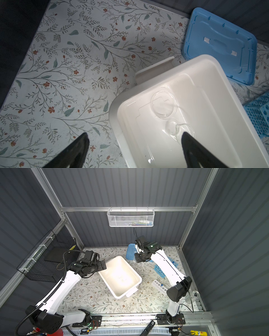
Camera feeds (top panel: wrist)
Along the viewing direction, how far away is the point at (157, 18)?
~39.5 centimeters
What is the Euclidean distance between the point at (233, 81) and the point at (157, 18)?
~40.5 centimeters
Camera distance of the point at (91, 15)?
~35.2 centimeters
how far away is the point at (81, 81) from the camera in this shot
~31.1 centimeters
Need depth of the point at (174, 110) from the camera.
~34.2 centimeters
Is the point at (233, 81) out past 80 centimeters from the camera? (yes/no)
No
